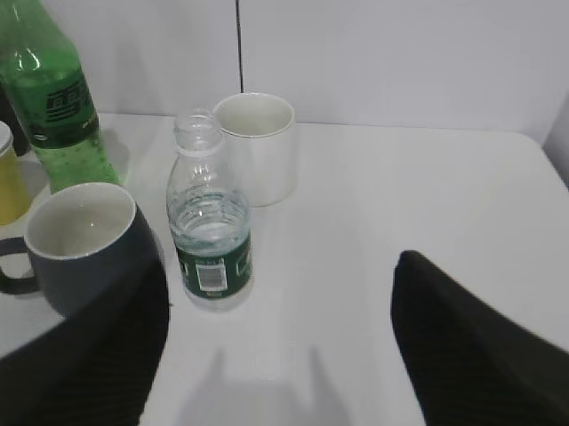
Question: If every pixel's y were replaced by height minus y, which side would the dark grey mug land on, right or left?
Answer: left

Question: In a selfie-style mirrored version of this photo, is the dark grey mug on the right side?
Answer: yes

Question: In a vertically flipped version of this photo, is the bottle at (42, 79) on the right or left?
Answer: left

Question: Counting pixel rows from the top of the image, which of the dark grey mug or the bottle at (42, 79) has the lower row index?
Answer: the bottle

